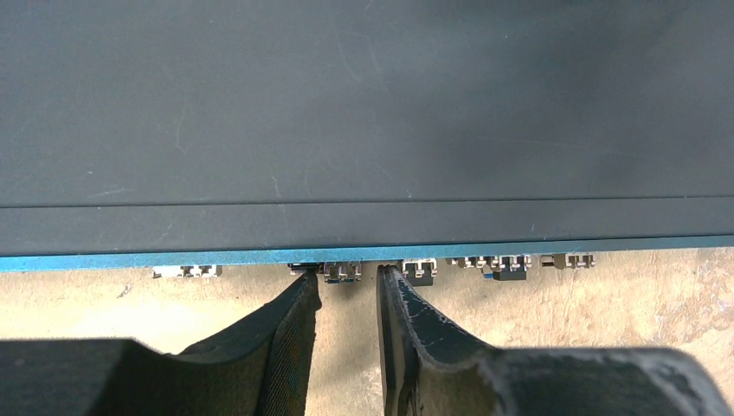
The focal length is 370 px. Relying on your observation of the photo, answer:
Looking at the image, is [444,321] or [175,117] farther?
[175,117]

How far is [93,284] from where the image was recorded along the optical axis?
0.158m

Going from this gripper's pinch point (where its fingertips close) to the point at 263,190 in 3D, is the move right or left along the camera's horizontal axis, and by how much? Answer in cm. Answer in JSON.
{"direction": "left", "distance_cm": 3.0}

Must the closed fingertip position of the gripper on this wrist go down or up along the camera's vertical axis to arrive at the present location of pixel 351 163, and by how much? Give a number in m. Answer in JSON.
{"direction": "up", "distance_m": 0.042}

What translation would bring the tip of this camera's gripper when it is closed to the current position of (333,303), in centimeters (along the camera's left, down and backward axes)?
(1.0, 1.8, -2.3)

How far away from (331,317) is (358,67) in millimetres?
108

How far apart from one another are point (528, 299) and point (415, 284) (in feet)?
0.240

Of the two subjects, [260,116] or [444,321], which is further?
[260,116]

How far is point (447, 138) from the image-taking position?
5.52 inches

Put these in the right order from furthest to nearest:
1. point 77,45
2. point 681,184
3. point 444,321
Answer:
point 681,184
point 77,45
point 444,321

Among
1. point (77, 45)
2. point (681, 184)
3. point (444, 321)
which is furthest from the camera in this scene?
point (681, 184)

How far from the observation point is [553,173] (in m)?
0.144

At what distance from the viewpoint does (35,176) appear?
12.2cm

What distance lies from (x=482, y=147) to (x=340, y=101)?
0.056 metres

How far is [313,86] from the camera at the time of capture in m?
0.137

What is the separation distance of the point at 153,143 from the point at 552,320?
0.191 metres

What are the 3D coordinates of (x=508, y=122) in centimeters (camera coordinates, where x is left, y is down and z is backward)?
(-5.3, -3.4, -14.4)

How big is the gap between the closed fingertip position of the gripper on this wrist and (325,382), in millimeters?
58

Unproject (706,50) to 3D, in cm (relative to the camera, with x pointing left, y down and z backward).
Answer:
(-14.2, -6.8, -15.7)

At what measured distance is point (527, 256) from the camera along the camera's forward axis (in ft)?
0.489

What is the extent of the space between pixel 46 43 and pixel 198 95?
54 mm

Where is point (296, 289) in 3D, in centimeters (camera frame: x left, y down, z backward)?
(2.4, 2.5, -11.9)

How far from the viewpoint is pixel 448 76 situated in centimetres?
14.3

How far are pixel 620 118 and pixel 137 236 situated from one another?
0.611 feet

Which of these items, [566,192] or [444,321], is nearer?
[444,321]

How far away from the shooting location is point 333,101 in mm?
137

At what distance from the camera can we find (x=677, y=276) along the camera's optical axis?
0.195 meters
